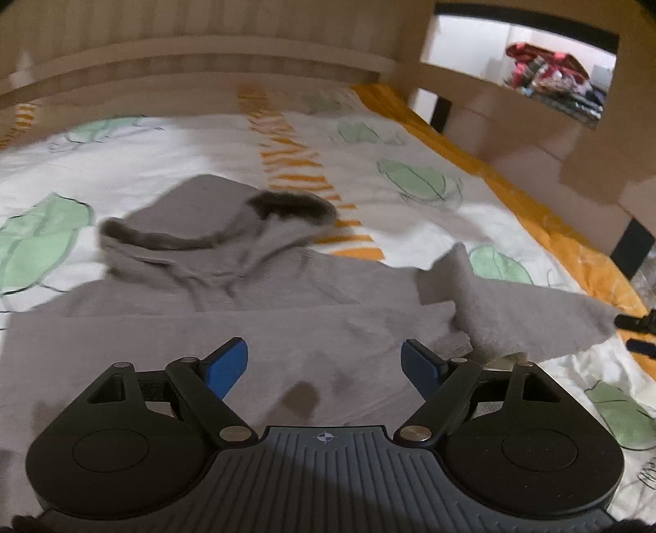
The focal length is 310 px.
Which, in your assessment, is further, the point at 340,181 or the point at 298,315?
the point at 340,181

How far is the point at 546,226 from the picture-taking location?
0.47 m

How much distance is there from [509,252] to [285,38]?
39.46 inches

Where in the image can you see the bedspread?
(164, 164)

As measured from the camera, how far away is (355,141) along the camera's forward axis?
642mm

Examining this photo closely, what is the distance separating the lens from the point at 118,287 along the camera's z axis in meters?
0.23

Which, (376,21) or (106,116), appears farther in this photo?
(376,21)

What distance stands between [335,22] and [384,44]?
21.8cm

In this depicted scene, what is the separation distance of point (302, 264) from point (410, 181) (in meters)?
0.32

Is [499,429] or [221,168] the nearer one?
[499,429]

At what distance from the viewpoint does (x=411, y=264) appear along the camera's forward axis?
343 millimetres

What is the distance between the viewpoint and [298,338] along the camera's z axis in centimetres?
23.7

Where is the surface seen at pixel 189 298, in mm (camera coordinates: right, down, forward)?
(-116, 22, 244)

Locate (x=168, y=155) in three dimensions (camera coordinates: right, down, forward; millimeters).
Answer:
(-276, -210, 463)

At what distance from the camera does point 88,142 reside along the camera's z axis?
0.47 metres

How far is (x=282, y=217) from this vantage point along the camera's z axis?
32.3 cm

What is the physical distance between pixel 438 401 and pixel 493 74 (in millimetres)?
1701

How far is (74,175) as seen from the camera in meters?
0.39
